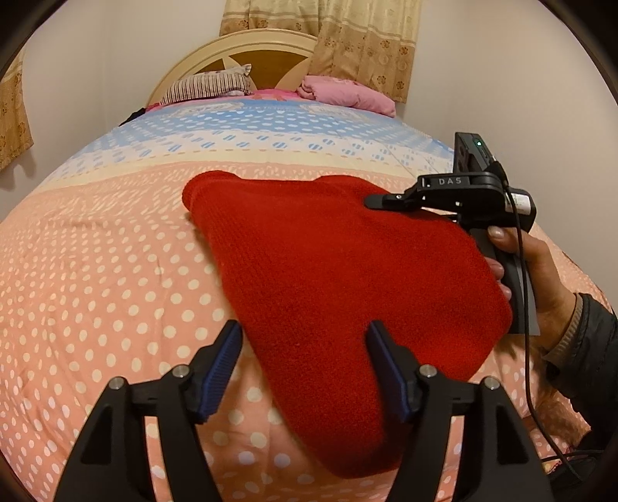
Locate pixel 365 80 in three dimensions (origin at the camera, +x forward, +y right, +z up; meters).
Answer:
(1.342, 0.484, 1.393)

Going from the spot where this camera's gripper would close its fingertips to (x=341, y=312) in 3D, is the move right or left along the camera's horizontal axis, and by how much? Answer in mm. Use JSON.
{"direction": "right", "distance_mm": 21}

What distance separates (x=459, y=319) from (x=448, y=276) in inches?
1.29

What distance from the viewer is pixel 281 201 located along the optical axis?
0.204 metres

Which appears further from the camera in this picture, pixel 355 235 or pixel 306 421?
pixel 355 235

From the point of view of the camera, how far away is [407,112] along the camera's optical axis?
160.2 centimetres

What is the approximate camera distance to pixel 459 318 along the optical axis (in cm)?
12.8

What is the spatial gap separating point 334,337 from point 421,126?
2294 millimetres

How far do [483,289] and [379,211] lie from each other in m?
0.122

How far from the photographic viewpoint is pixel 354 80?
4.408 feet

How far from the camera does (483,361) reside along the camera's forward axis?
0.118 m

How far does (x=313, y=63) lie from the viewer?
1241 mm

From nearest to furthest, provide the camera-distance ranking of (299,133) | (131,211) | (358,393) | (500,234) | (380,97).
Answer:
1. (358,393)
2. (500,234)
3. (131,211)
4. (299,133)
5. (380,97)

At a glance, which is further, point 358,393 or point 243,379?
point 243,379

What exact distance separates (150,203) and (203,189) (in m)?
0.127

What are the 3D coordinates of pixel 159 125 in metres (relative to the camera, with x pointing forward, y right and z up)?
(0.612, -0.494, 0.484)

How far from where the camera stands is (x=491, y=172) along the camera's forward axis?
0.157m

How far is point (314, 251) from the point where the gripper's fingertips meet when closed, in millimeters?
51

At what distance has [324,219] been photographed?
0.191m

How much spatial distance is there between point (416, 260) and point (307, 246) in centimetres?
8.0

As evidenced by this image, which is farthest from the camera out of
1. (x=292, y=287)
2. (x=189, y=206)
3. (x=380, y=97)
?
(x=380, y=97)

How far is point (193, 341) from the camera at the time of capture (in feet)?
0.481

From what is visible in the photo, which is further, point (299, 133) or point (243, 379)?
point (299, 133)

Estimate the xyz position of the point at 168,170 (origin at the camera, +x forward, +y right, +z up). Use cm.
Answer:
(32.8, -22.0, 15.6)

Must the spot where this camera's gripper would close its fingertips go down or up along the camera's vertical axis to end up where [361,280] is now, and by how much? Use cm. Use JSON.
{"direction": "up", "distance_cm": 2.6}

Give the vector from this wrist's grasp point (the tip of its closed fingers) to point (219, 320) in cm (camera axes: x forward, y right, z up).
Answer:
(3.0, -5.8, -0.5)

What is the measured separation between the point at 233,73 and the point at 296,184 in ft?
5.070
